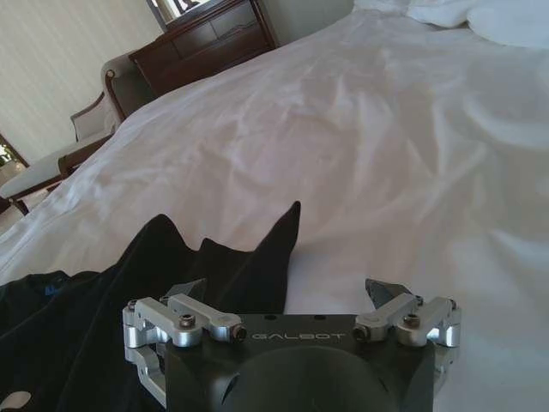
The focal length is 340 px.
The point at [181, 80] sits 288.0 centimetres from the camera.
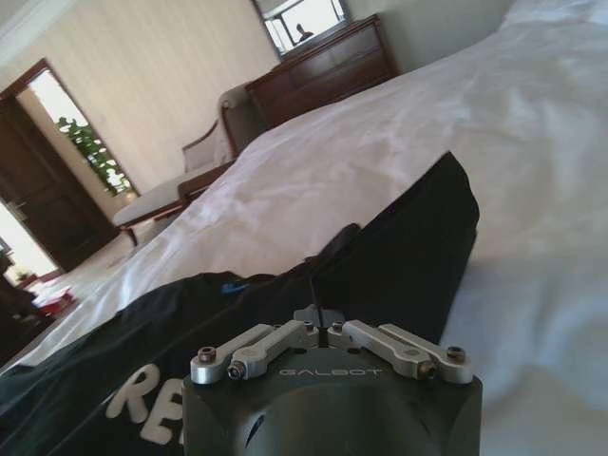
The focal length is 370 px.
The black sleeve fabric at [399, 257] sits 27.4 centimetres from the camera.
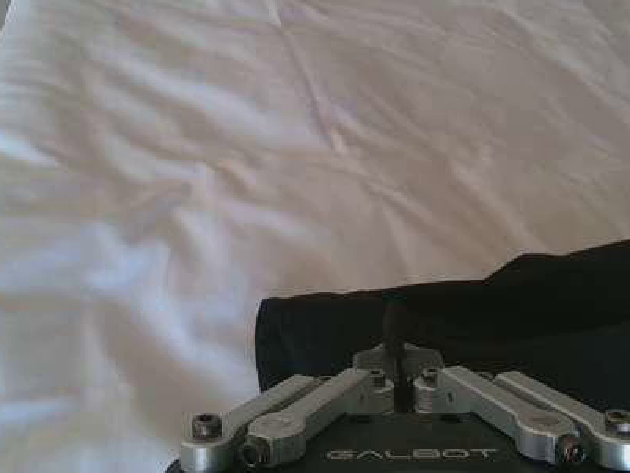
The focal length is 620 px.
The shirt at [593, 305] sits 34.8 centimetres from the camera.
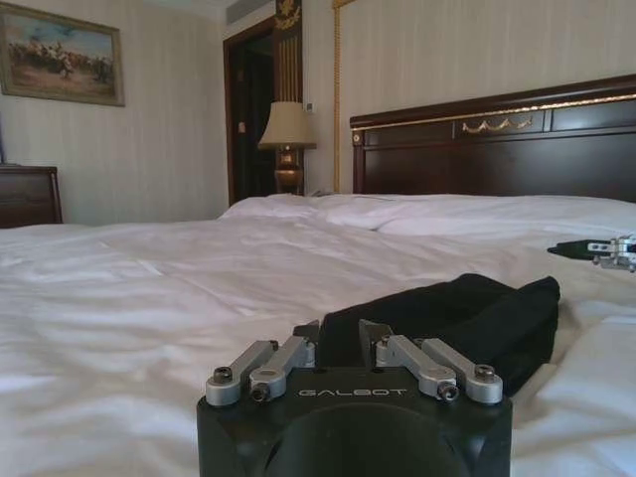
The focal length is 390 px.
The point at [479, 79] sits 204.4 centimetres from the camera.
